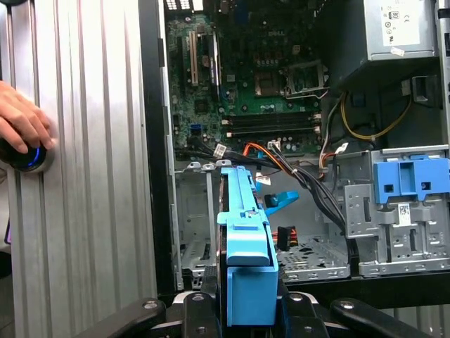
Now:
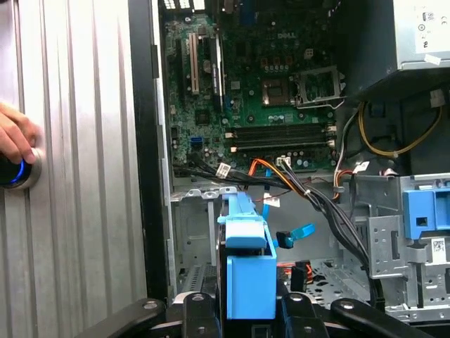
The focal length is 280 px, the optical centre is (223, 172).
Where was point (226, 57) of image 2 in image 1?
[222, 52]
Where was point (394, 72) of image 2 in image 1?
[365, 63]
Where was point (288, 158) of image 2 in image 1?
[278, 142]
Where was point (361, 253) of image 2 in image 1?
[340, 220]
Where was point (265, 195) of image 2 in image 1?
[257, 174]
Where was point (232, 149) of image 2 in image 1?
[228, 134]
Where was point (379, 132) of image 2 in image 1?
[360, 120]
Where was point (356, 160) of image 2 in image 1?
[340, 145]
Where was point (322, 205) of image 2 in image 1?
[308, 182]
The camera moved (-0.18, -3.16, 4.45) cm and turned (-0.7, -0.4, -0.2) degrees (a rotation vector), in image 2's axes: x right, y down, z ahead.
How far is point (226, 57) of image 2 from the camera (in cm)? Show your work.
Same point in image 1: (222, 52)
Lens distortion: small
With the camera's turn undone = (222, 52) rotated by (0.7, 0.4, 0.2) degrees = (224, 48)
Parallax in y = 48 - 57 = -9 px, too small to triangulate
Depth ≈ 41.4 cm
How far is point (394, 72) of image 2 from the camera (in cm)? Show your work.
Same point in image 1: (365, 63)
Lens distortion: small
With the camera's turn undone = (365, 63) rotated by (0.7, 0.4, 0.2) degrees = (369, 59)
Parallax in x = 369 - 394 = -25 px
Pixels from centre = 369 - 223 = 146 px
Depth = (focal length · move right - pixels from centre · move ahead) / parallax = (280 · (-0.18) - 146 · 4.45) / (-25) = (-50.4 - 649.7) / (-25) = -700.1 / (-25) = 28.0 cm
